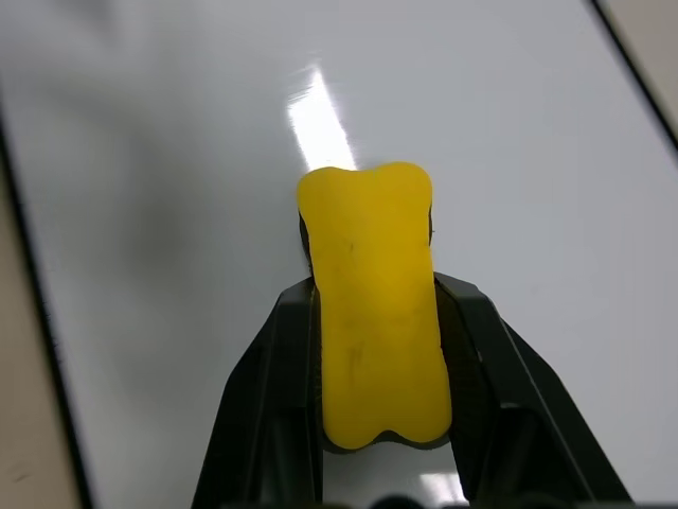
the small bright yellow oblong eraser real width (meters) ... 0.024
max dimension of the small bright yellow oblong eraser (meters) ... 0.057
